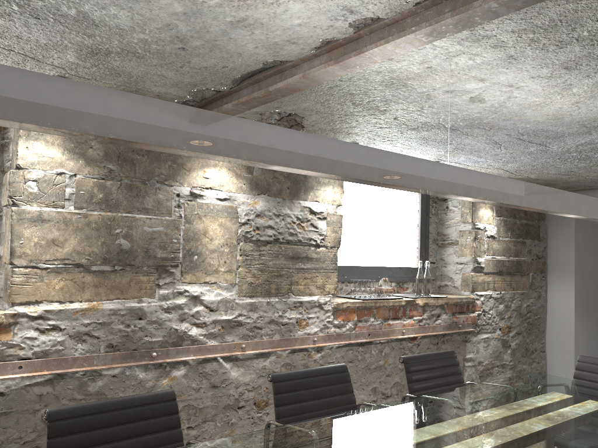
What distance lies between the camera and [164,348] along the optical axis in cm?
281

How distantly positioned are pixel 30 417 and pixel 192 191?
1.38m

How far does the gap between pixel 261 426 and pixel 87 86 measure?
8.51 ft

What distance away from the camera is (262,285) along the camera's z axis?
325 cm

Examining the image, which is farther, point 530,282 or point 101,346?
point 530,282

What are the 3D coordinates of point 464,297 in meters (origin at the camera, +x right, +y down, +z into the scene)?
(1.44, 0.64, 4.52)

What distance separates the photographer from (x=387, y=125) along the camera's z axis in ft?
9.88

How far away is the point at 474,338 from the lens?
464cm

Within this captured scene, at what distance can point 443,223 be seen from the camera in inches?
194

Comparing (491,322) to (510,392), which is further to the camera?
(491,322)

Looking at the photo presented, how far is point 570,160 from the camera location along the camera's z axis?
380 cm

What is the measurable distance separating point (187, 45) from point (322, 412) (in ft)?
5.63

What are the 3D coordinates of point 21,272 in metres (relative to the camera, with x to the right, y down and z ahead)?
(-1.30, 0.22, 2.42)

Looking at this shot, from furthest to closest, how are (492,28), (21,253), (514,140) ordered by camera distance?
(514,140)
(21,253)
(492,28)

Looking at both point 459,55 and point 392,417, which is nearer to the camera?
point 459,55

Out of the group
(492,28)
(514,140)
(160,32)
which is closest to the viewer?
(492,28)

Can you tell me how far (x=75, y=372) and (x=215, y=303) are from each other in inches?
32.4

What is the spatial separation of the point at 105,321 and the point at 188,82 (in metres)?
1.27

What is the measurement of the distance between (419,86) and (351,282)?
6.34 feet

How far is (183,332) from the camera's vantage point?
9.47ft

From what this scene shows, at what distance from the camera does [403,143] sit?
344 centimetres

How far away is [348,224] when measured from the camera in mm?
4254

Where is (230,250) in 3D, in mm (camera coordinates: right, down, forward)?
(-409, 160, 3115)
